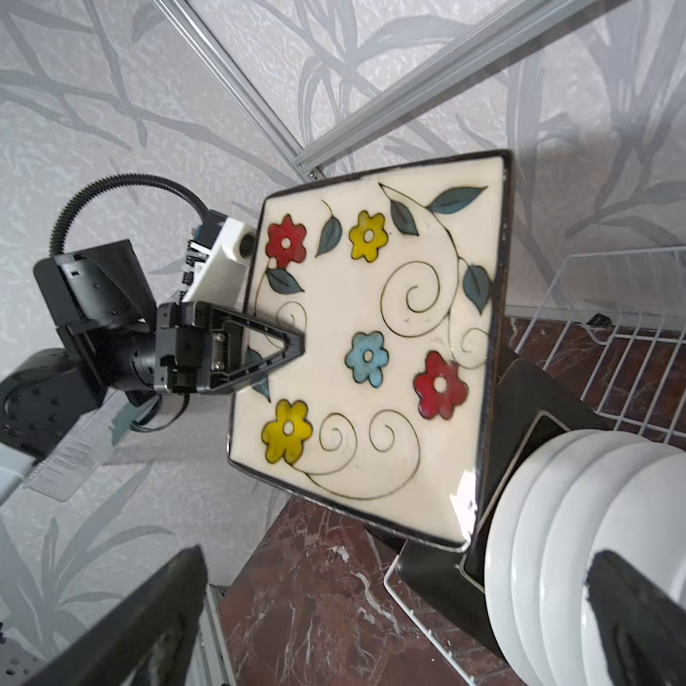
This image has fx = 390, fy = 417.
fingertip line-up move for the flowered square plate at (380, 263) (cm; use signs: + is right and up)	[-0.4, 1.5]
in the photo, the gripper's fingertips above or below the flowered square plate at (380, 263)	below
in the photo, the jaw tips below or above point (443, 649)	above
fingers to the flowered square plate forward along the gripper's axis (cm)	20.0
